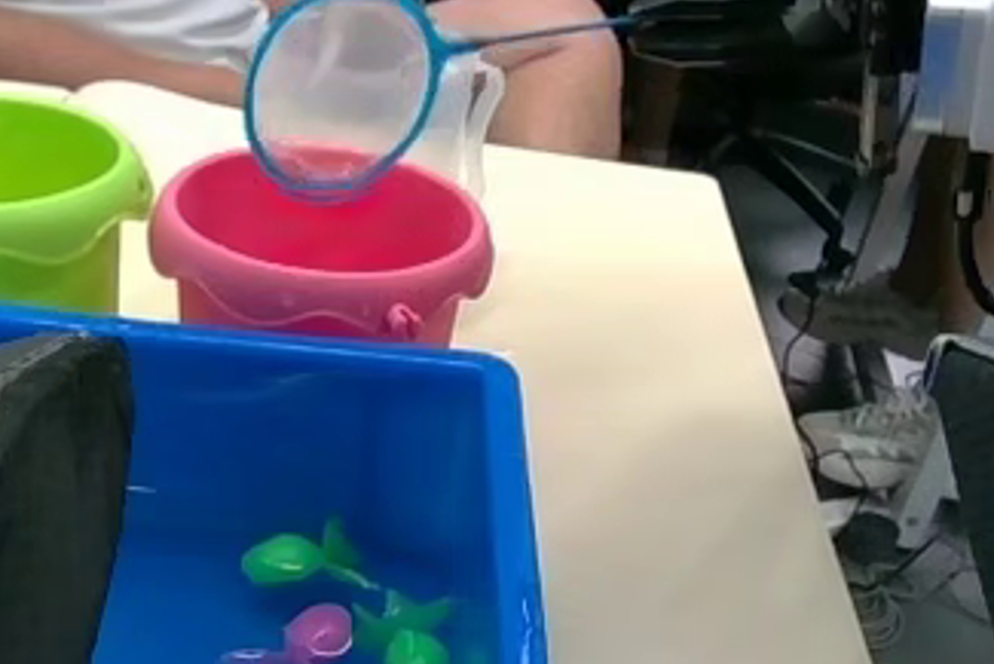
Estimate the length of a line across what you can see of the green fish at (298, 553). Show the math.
Real size ≈ 3.2 cm
Edges: (246, 553), (356, 553)
Size in pixels = 356 − 246 = 110 px
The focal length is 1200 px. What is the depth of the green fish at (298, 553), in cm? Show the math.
Distance = focal length × real size / size in pixels = 1200 × 3.2 / 110 = 34.9 cm
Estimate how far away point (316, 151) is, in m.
0.414
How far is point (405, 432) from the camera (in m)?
0.344
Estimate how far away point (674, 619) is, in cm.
37.6
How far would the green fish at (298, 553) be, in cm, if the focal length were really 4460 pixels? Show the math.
Distance = focal length × real size / size in pixels = 4460 × 3.2 / 110 = 129.7 cm
